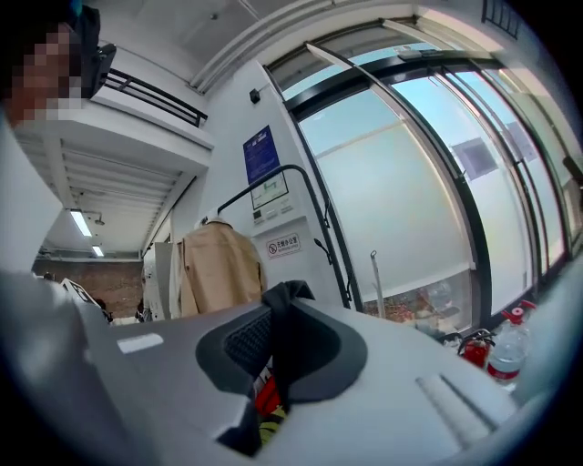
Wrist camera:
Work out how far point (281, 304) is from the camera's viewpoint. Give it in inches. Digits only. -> 3.6
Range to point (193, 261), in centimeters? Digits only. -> 62.2
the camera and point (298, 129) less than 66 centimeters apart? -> No
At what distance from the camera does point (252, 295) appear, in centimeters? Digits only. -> 79.6
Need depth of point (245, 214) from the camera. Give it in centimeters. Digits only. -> 103.0
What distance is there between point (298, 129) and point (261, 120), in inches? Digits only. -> 14.2
